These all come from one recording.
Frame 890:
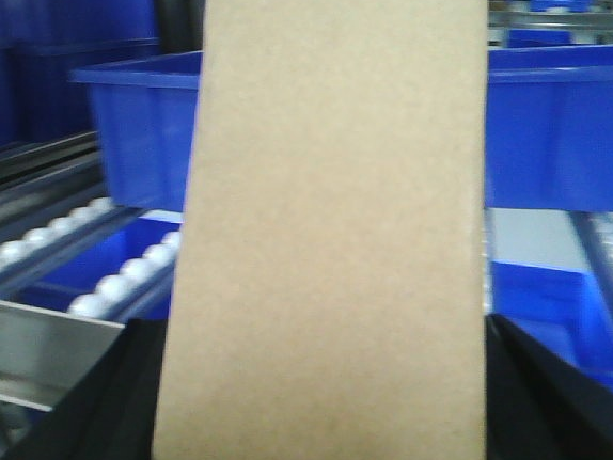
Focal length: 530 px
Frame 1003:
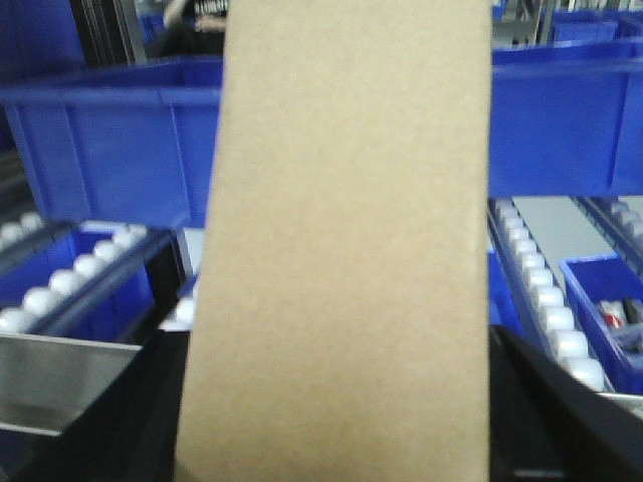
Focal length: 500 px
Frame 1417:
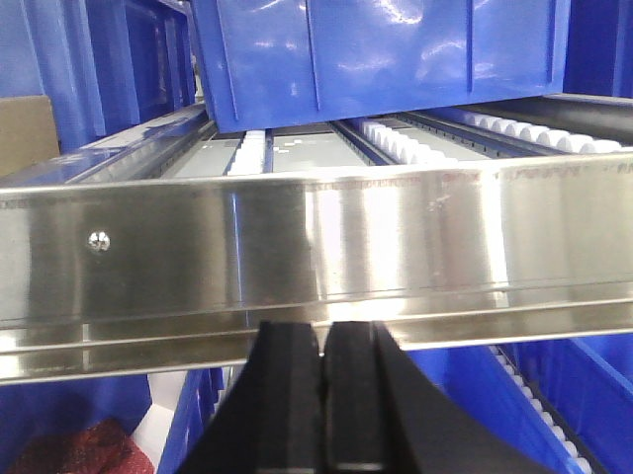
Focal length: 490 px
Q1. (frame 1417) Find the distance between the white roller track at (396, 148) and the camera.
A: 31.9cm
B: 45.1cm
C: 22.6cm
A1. B: 45.1cm

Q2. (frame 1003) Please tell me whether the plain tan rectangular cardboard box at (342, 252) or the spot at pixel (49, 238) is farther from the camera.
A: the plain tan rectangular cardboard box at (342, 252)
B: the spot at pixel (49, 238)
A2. B: the spot at pixel (49, 238)

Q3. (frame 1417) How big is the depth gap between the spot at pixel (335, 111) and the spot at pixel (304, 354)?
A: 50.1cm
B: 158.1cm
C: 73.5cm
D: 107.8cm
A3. A: 50.1cm

